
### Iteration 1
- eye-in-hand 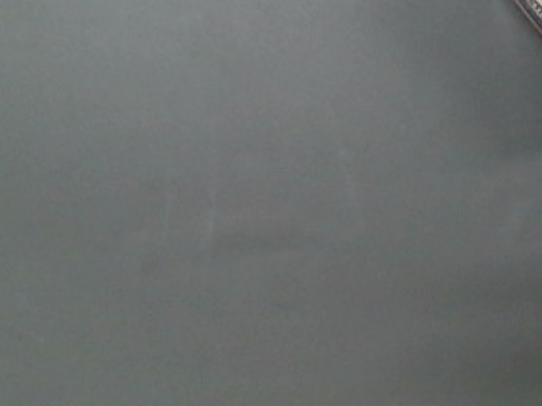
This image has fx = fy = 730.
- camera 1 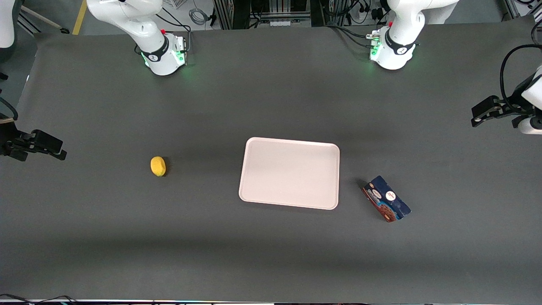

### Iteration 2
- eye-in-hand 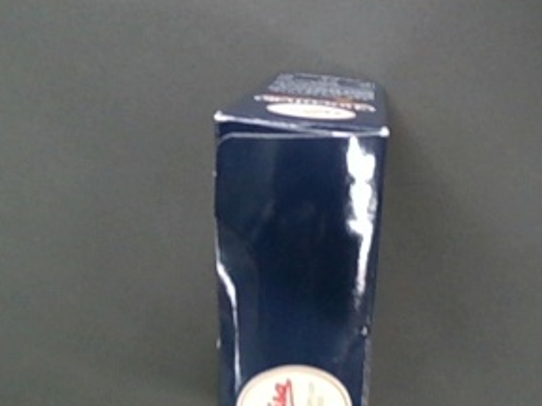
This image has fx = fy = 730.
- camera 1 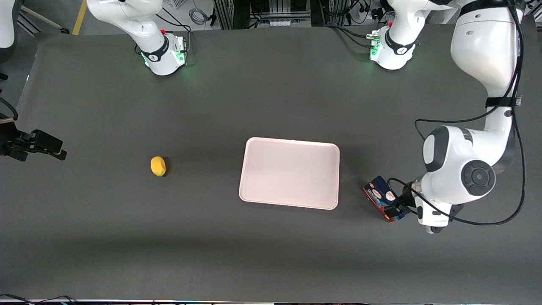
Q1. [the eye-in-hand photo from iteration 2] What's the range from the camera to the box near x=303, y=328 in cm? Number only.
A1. 16.9

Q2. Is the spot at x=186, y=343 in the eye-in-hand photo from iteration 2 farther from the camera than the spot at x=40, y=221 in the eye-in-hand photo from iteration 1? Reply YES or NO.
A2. NO

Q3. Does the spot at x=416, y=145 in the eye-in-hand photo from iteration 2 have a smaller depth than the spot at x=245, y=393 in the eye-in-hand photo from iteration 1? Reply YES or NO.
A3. YES

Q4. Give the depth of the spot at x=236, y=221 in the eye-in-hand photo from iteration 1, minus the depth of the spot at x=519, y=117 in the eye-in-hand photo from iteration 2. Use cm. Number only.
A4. 28.8

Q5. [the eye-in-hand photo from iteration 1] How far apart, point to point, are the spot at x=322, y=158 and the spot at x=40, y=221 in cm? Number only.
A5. 22.8

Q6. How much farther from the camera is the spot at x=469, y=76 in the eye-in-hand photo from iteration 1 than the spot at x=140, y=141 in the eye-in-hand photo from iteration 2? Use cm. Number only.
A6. 22.8

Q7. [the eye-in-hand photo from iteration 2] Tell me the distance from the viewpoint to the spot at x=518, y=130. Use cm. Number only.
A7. 29.5

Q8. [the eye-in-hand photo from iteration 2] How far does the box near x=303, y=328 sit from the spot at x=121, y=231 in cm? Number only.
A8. 17.1

